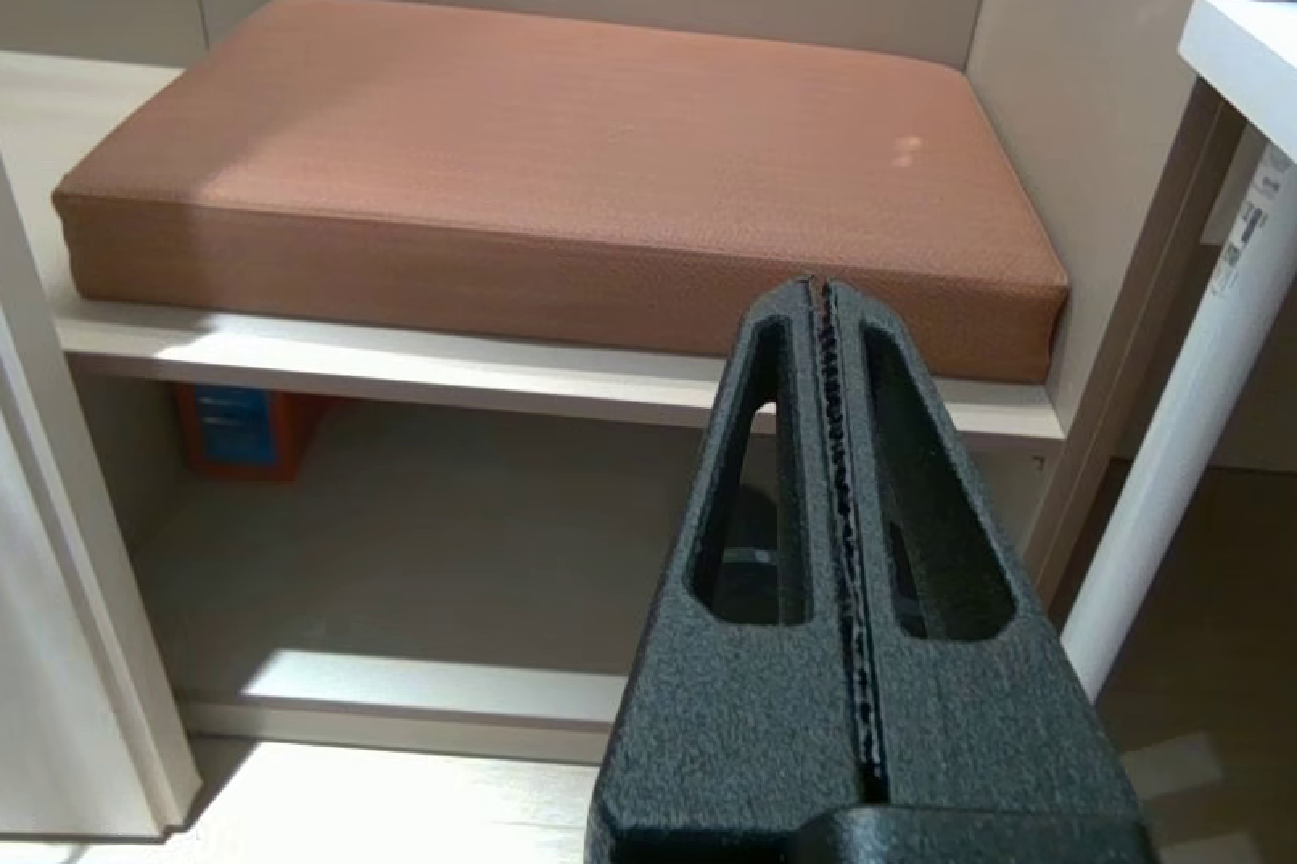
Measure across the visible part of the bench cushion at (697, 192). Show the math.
Real size ≈ 65.7 cm
Endpoints: (107, 138), (1041, 224)
Size in the image = √((1041 - 107)² + (224 - 138)²) = 938 px
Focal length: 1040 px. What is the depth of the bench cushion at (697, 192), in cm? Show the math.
Distance from the camera = focal length · real size / size in the image = 1040 · 65.7 / 938 = 72.8 cm
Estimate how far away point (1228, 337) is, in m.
0.558
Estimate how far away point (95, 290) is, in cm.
70.5
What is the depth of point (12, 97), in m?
0.952
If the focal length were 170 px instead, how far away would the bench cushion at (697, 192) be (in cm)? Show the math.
Distance from the camera = focal length · real size / size in the image = 170 · 65.7 / 938 = 11.9 cm
